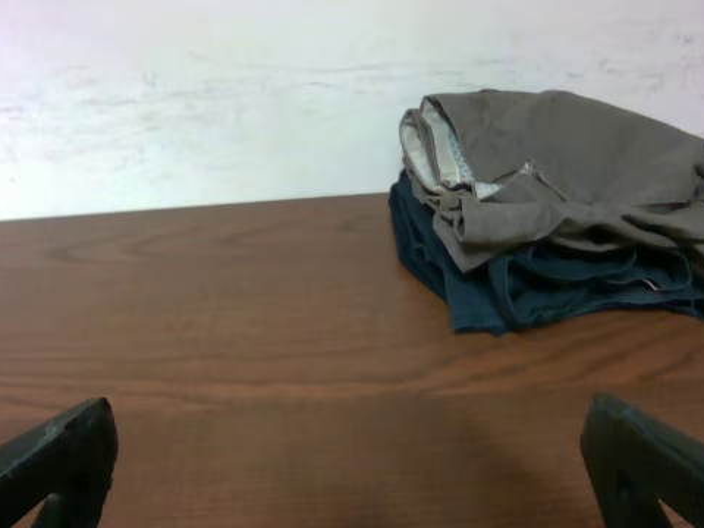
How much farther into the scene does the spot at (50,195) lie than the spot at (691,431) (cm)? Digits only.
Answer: 33.1
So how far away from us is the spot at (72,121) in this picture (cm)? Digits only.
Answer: 56.7
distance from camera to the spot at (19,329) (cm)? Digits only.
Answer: 41.5
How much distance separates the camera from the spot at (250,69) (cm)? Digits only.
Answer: 54.3
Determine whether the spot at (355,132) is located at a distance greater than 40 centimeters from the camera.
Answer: yes
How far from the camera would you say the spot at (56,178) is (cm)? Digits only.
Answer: 60.4
